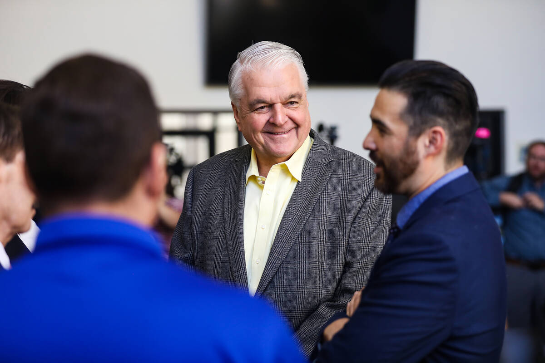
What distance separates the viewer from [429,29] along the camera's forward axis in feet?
16.6

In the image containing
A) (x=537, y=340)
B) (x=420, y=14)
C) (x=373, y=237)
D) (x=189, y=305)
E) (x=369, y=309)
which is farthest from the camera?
(x=420, y=14)

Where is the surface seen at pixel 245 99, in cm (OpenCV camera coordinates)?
(-9, -27, 176)

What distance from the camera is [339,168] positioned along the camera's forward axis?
5.67 feet

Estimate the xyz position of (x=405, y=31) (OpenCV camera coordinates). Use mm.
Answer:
(1237, -1398, 4918)

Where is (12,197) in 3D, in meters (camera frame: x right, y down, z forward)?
(-0.62, 0.04, 1.26)

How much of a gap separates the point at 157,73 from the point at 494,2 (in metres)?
3.30

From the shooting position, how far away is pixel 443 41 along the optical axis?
16.7 feet

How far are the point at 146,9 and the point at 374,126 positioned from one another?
150 inches

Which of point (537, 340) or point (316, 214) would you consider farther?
point (537, 340)

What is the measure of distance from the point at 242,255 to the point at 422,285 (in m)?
0.71

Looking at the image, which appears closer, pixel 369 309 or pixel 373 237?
pixel 369 309

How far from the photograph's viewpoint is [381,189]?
4.02 feet

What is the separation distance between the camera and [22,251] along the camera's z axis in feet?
4.75

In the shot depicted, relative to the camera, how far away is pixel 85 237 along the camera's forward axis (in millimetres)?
609

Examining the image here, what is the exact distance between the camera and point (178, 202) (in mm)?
3430

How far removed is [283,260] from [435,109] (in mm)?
683

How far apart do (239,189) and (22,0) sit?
3.57m

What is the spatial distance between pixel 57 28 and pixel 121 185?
4291 millimetres

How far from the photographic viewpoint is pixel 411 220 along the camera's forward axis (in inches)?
45.0

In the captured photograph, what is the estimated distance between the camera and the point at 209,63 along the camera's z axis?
458cm

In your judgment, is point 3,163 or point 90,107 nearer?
point 90,107

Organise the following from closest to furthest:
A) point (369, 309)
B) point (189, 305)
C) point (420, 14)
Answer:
point (189, 305), point (369, 309), point (420, 14)
